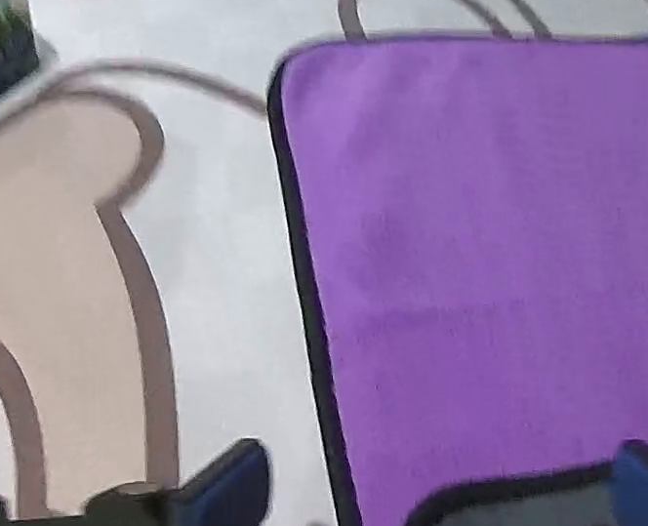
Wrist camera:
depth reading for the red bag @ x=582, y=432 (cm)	not in frame
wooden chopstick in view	0
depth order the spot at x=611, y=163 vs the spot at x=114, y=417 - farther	spot at x=611, y=163
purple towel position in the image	x=544, y=236
